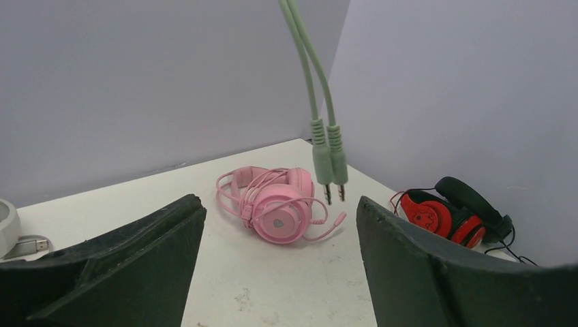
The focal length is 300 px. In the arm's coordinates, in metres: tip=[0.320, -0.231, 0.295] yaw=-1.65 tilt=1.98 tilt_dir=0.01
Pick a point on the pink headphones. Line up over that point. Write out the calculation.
Pink headphones: at (275, 201)
Where the gripper would land: below the picture
Gap right in the picture ≈ 0.022 m
Gap up in the picture ≈ 0.284 m
Picture right, in the arm's axes = (cos(yaw), sin(yaw)) = (cos(-1.65), sin(-1.65)) = (-0.079, -0.997)
Picture up, in the arm's axes = (-sin(yaw), cos(yaw)) = (0.997, -0.079)
Move = gap right × picture right + gap up × picture up = 0.022 × (-0.079, -0.997) + 0.284 × (0.997, -0.079) = (0.281, -0.044) m
New position = tip + move = (0.320, -0.231) + (0.281, -0.044) = (0.601, -0.275) m
Distance to move = √(0.281² + (-0.044)²) = 0.284 m
Lined up before the move (within 0.02 m)? 0.284 ≥ 0.02, so no
